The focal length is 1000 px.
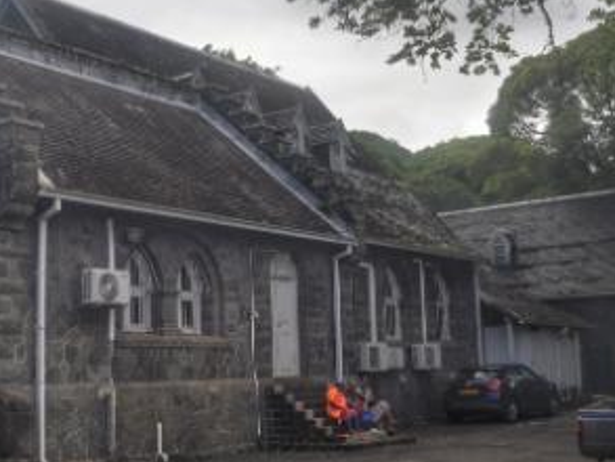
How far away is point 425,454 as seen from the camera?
1794 centimetres

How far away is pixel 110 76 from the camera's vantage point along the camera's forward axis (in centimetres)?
2225

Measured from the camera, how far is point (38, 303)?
15296 millimetres

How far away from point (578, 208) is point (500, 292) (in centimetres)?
1049

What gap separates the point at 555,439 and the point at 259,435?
591cm

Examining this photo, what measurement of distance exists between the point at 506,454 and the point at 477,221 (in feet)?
79.7

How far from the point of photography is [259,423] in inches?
761

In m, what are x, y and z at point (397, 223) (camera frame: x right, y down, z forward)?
(2.32, -0.20, 25.97)

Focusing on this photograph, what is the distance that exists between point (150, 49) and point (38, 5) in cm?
358

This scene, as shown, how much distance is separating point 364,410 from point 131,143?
6.92 meters

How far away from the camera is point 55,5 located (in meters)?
26.4

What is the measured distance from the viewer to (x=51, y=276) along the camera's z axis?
15629 mm

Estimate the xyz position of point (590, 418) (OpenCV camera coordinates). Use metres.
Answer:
(3.76, 2.50, 13.66)

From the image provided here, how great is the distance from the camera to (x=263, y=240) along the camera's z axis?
20.0 meters

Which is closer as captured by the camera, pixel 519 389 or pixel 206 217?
pixel 206 217

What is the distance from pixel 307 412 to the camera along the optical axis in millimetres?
19074

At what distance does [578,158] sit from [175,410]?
113 feet

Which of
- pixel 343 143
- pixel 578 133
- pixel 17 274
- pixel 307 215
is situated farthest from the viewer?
pixel 578 133

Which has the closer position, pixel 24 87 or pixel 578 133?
pixel 24 87

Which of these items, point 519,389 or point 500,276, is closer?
point 519,389

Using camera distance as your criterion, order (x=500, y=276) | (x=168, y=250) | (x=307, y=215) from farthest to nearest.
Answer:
(x=500, y=276) > (x=307, y=215) > (x=168, y=250)

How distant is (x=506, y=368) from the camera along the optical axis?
25529 mm

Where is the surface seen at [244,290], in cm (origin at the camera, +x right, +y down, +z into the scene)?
(-122, 116, 1939)
